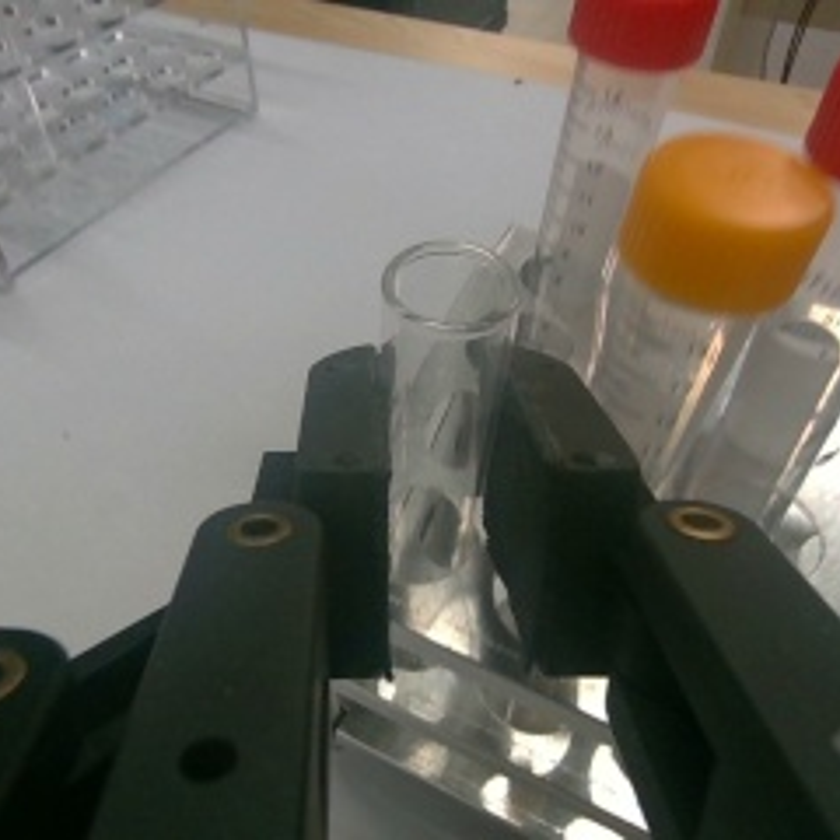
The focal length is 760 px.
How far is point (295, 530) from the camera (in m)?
0.072
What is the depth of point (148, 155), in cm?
32.8
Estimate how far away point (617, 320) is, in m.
0.095
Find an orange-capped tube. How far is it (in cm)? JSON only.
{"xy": [729, 215], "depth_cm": 7.8}
